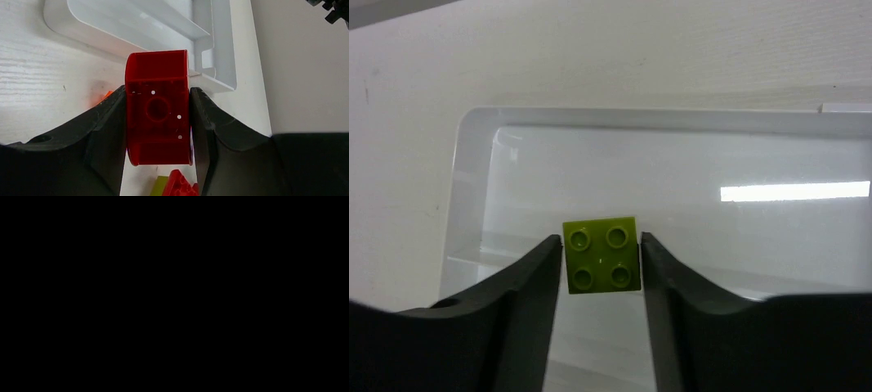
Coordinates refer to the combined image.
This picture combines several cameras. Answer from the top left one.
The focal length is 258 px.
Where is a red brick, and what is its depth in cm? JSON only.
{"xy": [158, 126], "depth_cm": 12.9}
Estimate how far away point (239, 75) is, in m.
0.62
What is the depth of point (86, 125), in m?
0.09
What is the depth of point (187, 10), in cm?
44.4
